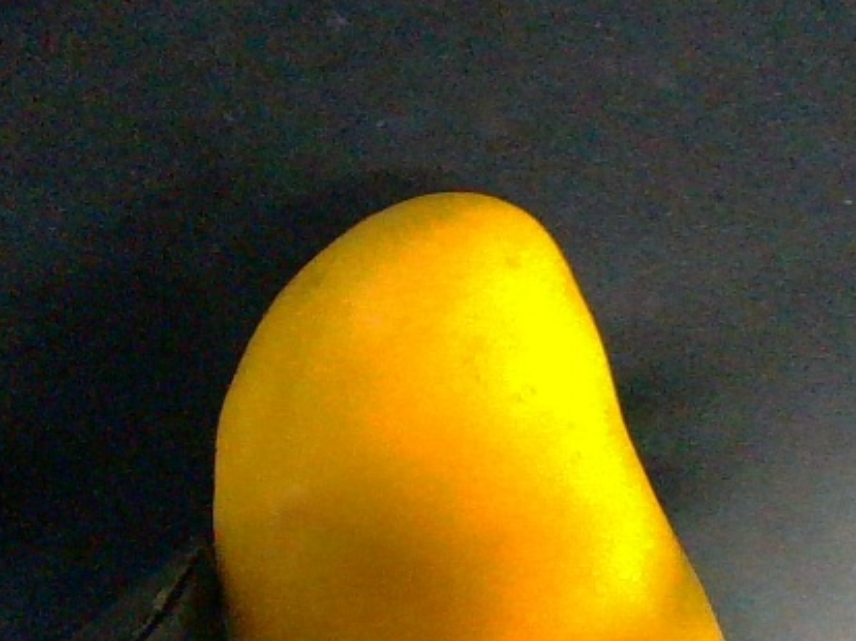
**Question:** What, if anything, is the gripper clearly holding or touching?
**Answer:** Nothing that can be clearly seen

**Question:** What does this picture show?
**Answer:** A smooth yellow-orange mango is seen close up against a dark grey surface, with its lower part cut off by the edge of the photo.

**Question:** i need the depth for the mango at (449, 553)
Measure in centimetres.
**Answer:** 8.5 cm

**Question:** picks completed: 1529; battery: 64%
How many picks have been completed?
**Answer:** 1529 picks have been completed.

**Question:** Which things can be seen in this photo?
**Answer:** A yellow mango, a dark surface

